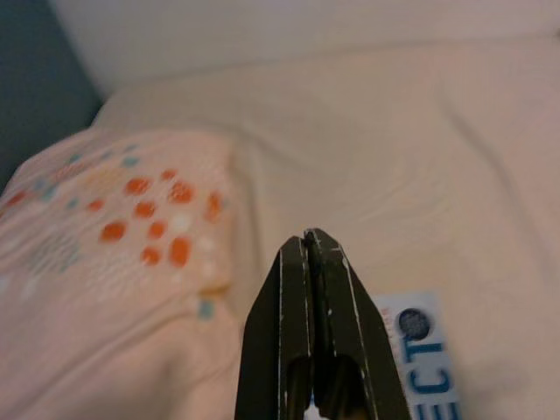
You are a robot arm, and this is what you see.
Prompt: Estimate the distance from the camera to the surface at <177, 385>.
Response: I'd say 328mm.

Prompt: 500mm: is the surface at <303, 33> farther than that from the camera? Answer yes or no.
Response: Yes.

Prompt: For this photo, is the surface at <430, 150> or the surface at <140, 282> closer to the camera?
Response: The surface at <140, 282> is nearer.

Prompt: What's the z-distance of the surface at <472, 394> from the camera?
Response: 370mm from the camera.

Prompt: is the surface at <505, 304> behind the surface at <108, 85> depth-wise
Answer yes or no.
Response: No.

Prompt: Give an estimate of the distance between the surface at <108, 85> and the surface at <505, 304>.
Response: Looks like 930mm.

